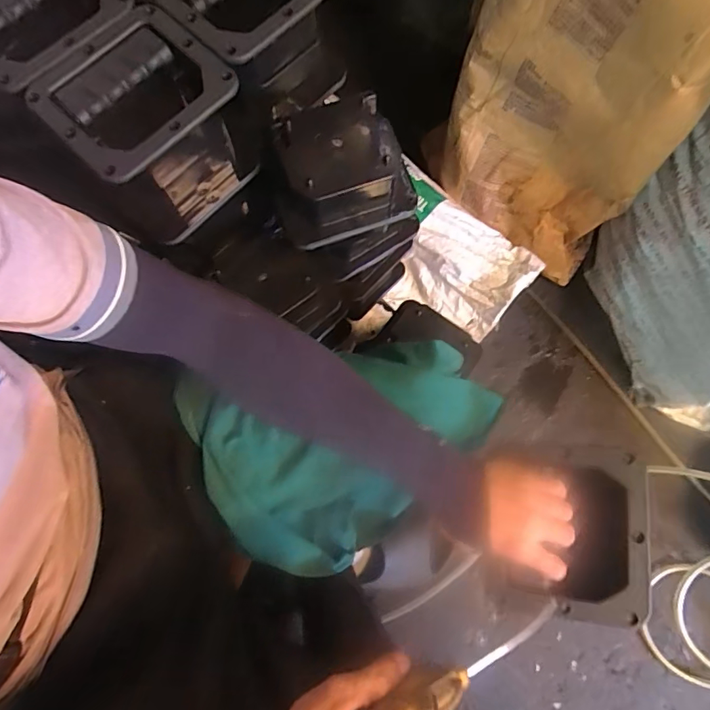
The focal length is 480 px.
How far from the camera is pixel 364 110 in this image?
1.673ft

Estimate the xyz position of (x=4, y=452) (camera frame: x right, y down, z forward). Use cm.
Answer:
(-23.9, 6.6, 32.6)

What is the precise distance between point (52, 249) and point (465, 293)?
0.715 metres

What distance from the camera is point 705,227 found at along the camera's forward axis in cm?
67.7

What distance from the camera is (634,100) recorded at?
23.64 inches

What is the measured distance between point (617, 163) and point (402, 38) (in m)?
0.611

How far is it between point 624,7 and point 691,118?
15.7cm

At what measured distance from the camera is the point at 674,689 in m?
0.771

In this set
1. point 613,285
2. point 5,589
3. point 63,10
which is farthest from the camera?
point 613,285

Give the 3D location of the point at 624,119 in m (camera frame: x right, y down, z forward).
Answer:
(0.353, -0.308, 0.632)

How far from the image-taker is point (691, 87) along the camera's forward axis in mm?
554

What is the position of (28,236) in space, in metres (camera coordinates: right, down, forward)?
(-0.187, -0.068, 0.274)

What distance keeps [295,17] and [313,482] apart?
0.454 meters

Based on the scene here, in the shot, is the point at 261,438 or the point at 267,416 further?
the point at 261,438

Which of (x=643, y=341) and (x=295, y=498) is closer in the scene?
(x=295, y=498)

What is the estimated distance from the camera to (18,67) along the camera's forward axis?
44.2 centimetres

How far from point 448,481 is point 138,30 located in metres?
0.505

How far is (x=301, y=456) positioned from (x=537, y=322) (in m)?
0.615

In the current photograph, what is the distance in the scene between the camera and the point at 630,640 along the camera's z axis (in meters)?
0.798

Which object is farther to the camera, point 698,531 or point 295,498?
point 698,531

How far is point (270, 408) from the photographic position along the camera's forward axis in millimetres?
406

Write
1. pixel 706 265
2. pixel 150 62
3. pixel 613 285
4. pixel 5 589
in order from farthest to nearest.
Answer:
pixel 613 285 → pixel 706 265 → pixel 150 62 → pixel 5 589

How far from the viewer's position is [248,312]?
0.383 m
